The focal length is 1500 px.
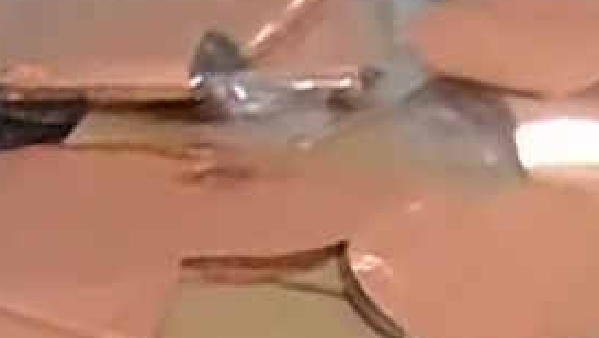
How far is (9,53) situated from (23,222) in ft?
0.550

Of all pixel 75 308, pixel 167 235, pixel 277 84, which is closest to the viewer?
pixel 75 308

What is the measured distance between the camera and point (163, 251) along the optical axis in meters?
0.692

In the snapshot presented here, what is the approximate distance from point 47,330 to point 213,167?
17.2 centimetres

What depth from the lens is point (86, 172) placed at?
0.752m

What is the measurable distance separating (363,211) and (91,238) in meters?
0.138

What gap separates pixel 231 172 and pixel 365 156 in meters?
0.070

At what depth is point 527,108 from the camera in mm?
861

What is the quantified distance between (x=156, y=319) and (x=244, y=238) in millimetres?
88

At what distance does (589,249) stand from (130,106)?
10.52 inches

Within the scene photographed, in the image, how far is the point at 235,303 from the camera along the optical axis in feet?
2.175

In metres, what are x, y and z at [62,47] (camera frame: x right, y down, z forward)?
(-0.133, -0.068, 0.837)

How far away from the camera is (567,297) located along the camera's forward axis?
867mm

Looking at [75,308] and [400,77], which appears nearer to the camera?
[75,308]

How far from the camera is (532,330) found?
88.5 cm

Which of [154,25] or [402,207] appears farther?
[154,25]

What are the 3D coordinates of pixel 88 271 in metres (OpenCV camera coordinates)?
(-0.094, 0.046, 0.666)

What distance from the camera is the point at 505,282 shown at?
34.41 inches

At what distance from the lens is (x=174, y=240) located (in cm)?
70.3

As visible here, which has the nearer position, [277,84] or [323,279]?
[323,279]

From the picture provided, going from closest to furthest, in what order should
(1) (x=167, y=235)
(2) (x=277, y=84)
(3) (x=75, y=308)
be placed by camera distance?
(3) (x=75, y=308) < (1) (x=167, y=235) < (2) (x=277, y=84)

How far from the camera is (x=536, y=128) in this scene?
33.65 inches

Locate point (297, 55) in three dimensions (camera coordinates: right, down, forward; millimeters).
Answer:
(-1, -63, 839)
